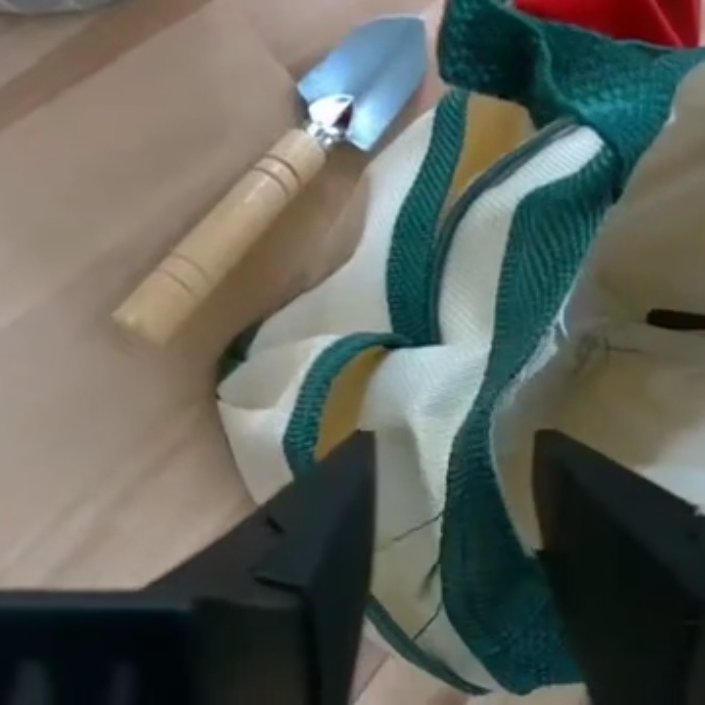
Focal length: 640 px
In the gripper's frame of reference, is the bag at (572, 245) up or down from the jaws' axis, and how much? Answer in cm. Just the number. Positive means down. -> -3.7
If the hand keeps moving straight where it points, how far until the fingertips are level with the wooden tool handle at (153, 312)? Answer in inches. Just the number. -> 3.4
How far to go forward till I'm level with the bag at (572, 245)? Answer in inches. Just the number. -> 0.4
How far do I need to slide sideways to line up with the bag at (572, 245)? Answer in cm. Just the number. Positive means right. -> +2.0
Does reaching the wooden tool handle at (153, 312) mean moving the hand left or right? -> left
